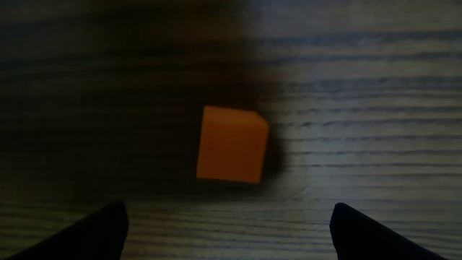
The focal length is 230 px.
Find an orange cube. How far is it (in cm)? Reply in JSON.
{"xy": [234, 128], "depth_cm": 8.8}
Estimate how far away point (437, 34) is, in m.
0.111
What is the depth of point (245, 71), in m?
0.109
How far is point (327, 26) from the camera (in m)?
0.107
